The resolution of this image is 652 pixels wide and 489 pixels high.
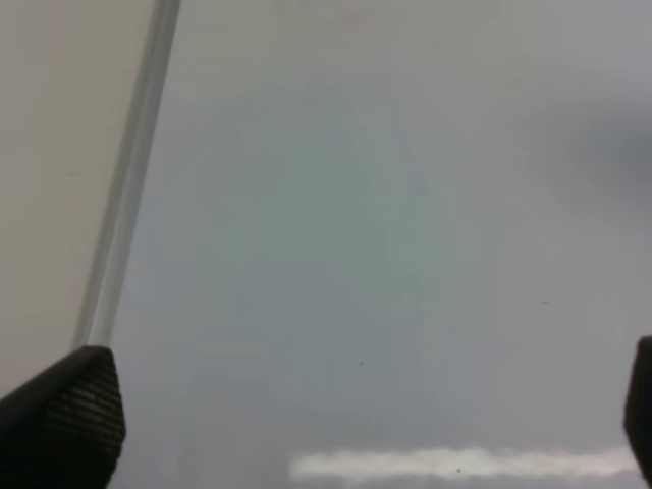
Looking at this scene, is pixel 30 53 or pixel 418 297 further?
pixel 30 53

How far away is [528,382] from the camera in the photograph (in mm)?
369

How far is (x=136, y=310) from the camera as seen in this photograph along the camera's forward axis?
1.316 feet

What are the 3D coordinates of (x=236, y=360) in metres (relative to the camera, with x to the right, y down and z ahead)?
(-0.054, 0.073, 0.379)

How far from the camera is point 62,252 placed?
42.6 centimetres

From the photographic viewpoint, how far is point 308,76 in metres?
0.490

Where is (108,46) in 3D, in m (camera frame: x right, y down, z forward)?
(-0.179, -0.161, 0.517)

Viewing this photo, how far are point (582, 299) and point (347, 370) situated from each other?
157 mm

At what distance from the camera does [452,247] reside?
0.416 m

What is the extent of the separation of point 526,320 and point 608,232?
0.089 metres

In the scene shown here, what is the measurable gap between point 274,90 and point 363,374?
0.778 ft

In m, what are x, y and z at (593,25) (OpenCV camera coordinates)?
(0.218, -0.175, 0.509)

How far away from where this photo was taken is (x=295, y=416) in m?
0.357

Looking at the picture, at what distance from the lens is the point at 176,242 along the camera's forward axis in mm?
430

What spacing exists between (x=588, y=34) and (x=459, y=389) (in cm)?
31.8

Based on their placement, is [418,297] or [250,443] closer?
[250,443]

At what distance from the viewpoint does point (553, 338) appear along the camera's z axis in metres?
0.384

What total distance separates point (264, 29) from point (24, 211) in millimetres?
238

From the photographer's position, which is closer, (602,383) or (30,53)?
(602,383)

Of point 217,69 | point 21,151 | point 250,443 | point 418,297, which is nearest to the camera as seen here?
point 250,443

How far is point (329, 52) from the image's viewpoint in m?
0.502

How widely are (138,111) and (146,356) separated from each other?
0.214 meters

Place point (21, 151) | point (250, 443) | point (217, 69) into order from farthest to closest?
point (217, 69) > point (21, 151) > point (250, 443)
